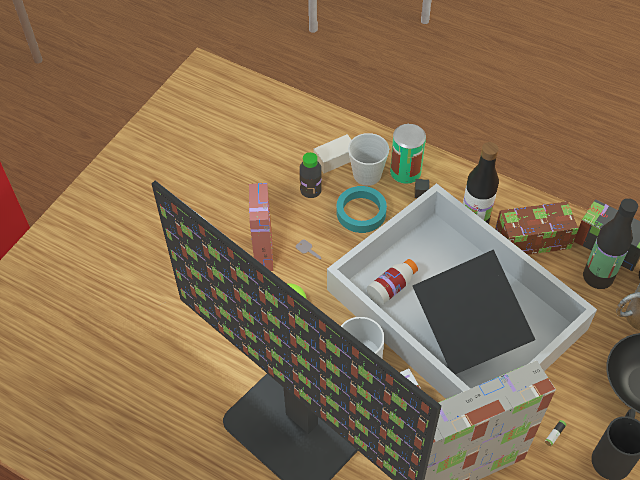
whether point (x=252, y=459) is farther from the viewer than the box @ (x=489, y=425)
Yes.

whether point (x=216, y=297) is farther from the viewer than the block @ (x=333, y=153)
No.

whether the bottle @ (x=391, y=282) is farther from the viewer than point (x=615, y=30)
No.

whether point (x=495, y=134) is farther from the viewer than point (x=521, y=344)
Yes.

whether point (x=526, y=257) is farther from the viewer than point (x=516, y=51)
No.

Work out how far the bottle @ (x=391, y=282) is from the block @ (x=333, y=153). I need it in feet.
1 foot.

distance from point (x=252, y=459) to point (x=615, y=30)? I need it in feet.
7 feet.

